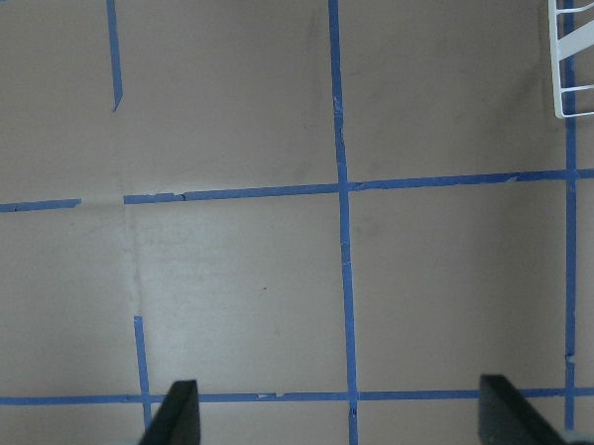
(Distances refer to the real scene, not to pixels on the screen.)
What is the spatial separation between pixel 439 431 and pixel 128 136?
48.8 cm

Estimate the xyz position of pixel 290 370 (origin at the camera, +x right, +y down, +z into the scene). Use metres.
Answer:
(-0.008, 0.171, 0.534)

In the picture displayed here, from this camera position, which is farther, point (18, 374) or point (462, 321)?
point (18, 374)

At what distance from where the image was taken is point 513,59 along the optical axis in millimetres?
476

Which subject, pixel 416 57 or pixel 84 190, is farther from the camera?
pixel 84 190

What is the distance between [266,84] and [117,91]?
16.9 centimetres

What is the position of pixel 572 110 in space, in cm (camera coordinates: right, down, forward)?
(28.6, -11.7, 47.5)

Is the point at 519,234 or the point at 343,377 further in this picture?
the point at 343,377

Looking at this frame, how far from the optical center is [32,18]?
0.521m

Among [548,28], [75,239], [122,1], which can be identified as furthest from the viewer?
[75,239]

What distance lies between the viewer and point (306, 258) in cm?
51.8

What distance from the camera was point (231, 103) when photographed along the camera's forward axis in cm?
50.9

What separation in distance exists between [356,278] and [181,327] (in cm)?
21.2

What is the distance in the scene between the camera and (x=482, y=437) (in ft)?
0.469

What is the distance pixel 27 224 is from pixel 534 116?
58.3 centimetres

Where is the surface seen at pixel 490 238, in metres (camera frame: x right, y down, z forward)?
(0.209, 0.017, 0.497)

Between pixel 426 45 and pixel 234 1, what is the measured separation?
0.692ft

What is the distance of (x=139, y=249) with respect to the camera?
0.536 m

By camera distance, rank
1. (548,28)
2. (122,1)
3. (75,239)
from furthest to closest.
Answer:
1. (75,239)
2. (122,1)
3. (548,28)

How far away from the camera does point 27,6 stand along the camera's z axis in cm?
52.0

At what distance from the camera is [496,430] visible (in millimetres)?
132

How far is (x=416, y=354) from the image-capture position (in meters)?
0.518

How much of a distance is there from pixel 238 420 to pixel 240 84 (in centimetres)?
38.8
